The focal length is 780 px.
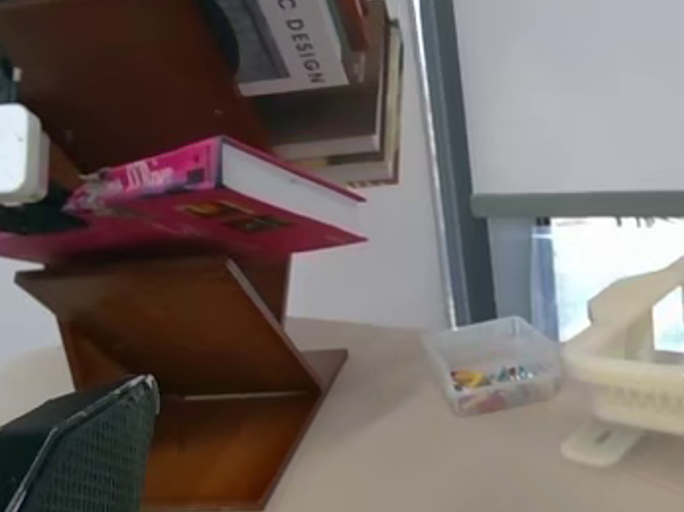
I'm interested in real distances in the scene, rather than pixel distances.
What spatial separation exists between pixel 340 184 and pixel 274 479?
260 mm

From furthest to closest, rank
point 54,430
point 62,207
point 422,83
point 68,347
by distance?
point 422,83, point 68,347, point 62,207, point 54,430

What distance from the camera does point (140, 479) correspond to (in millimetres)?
96

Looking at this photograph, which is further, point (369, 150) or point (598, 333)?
point (369, 150)

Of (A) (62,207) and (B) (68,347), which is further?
(B) (68,347)

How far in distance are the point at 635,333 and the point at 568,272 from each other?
0.496 m

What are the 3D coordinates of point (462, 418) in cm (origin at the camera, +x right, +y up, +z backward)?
(9.2, -12.5, -58.6)

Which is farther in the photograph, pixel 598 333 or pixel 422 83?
pixel 422 83

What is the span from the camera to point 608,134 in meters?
0.884

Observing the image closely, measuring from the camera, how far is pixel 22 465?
0.072 metres

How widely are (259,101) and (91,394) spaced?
0.554m

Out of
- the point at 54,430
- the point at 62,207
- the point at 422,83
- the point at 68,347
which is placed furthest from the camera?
the point at 422,83

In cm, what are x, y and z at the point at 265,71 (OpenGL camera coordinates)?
(-5.5, 13.1, -56.8)

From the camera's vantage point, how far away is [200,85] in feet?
1.847

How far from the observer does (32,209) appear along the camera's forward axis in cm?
47.6

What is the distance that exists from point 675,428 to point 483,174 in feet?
1.801

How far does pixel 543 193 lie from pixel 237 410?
1.567 feet

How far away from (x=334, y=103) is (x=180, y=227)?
0.621ft

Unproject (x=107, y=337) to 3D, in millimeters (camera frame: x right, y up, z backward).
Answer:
(-188, -66, -622)

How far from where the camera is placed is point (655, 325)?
1.833 ft

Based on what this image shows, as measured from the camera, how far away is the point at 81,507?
3.05 inches

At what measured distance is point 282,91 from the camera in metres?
0.583

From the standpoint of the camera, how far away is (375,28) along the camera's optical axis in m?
0.617
